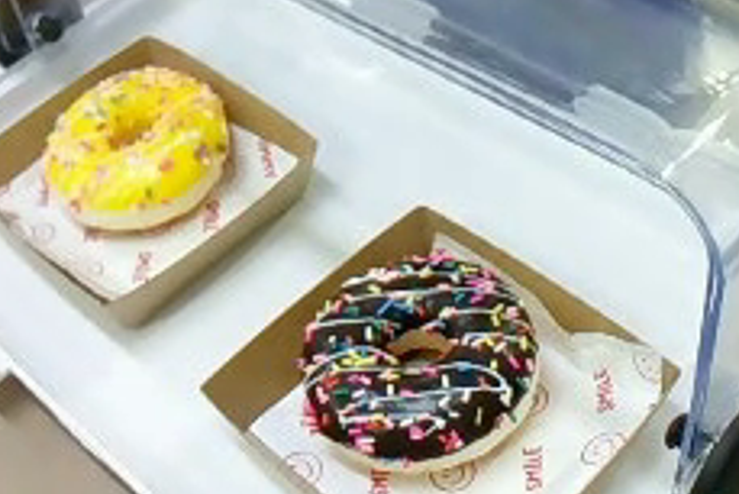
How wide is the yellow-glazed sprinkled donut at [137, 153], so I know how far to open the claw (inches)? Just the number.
4
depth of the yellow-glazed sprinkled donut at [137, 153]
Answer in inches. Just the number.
21
